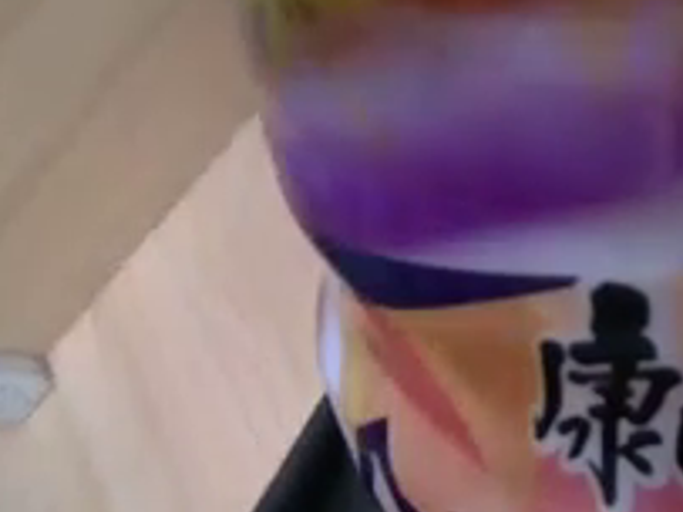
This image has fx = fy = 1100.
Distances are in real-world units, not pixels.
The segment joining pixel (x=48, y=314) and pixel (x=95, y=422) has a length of 6.6 inches.
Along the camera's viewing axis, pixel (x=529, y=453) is 2.8 inches out.
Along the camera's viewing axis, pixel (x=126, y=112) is 45.7 inches out.
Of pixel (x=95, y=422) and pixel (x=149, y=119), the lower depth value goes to pixel (x=149, y=119).
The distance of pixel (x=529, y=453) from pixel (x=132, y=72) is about 43.1 inches.
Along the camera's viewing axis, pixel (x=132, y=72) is 44.5 inches out.
